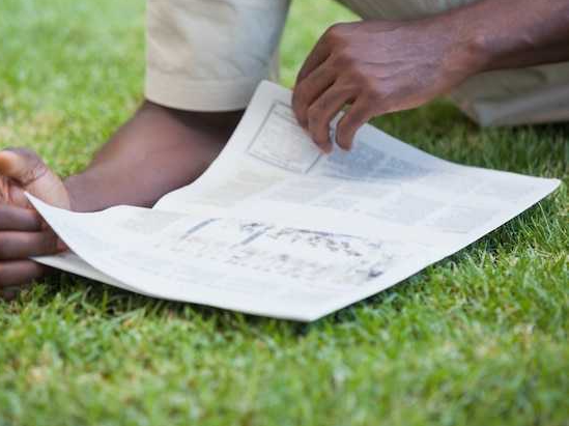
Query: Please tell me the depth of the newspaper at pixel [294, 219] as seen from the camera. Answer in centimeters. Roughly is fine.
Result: approximately 116 centimeters
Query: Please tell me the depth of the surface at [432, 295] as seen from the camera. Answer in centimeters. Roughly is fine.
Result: approximately 105 centimeters
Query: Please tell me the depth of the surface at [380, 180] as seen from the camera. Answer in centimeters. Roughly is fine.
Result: approximately 126 centimeters
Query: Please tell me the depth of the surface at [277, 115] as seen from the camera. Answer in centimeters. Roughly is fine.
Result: approximately 133 centimeters
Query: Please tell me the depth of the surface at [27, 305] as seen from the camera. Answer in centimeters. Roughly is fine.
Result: approximately 105 centimeters
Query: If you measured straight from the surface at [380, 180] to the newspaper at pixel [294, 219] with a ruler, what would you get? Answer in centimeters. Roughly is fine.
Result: approximately 14 centimeters
